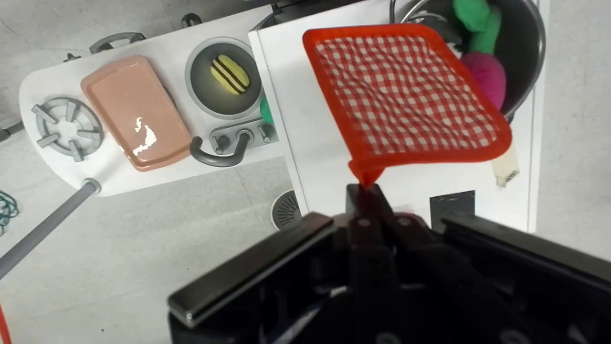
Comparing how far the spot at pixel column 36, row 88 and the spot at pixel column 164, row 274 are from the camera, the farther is the spot at pixel column 164, row 274.
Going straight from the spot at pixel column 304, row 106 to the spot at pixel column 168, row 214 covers 118 cm.
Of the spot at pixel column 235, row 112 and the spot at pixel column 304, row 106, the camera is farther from the spot at pixel column 235, row 112.
